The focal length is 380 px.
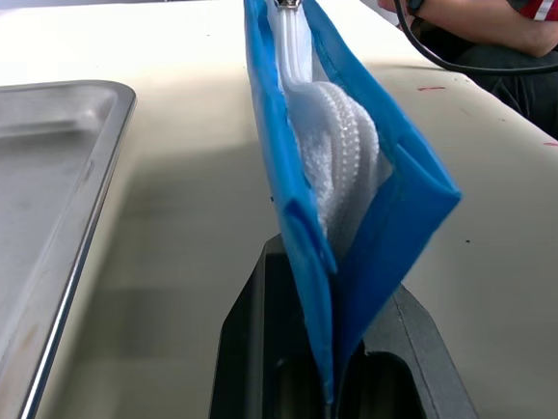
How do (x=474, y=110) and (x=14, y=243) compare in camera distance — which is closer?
(x=14, y=243)

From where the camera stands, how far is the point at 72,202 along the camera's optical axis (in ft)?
0.484

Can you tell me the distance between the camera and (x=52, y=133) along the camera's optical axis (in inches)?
9.55

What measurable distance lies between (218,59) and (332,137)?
0.334m

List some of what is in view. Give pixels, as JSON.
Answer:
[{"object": "pack", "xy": [394, 216]}]

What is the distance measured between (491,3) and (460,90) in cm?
64.7

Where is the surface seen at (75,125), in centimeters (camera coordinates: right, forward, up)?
(-13.3, 24.5, 5.5)

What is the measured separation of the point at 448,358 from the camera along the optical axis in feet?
0.202

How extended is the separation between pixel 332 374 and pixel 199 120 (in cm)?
21.7

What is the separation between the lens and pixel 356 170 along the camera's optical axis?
0.066 meters

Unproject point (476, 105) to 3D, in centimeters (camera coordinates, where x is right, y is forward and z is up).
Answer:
(13.8, 26.3, 7.2)

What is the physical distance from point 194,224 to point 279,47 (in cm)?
8.7

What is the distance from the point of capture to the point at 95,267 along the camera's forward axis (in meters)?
0.144

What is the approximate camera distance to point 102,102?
240 mm

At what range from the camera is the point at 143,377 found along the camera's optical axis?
10.7 cm

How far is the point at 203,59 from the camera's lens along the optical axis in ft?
1.210

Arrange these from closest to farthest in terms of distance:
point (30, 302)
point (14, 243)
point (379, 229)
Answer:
1. point (379, 229)
2. point (30, 302)
3. point (14, 243)
